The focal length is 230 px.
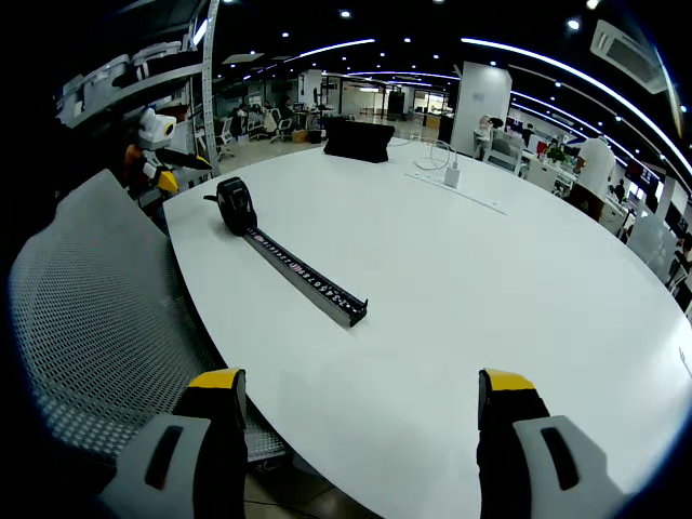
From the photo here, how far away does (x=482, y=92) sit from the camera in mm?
3615

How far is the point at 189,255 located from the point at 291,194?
25.1cm

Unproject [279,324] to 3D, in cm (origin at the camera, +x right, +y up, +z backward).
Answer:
(-7.7, -6.1, -22.1)

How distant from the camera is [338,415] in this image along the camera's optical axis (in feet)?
0.509

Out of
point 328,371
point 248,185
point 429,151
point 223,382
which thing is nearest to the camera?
point 223,382

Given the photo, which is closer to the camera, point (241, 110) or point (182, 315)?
point (182, 315)

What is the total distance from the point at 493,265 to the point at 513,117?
6.463 meters

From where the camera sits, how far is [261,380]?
17.3cm

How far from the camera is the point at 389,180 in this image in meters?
0.553

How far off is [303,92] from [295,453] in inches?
258.12

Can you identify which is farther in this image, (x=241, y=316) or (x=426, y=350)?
(x=241, y=316)

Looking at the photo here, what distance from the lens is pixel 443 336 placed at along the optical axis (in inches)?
8.47

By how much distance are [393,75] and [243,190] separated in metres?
6.816

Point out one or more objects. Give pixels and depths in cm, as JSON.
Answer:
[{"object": "case", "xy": [235, 204], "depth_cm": 31.3}]

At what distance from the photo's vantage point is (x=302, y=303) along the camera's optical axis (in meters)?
0.244

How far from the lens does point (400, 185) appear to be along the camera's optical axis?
0.526 m

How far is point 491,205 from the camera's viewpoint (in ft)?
1.578

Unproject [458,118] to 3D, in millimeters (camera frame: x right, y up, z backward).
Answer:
(2509, 3548, -4292)
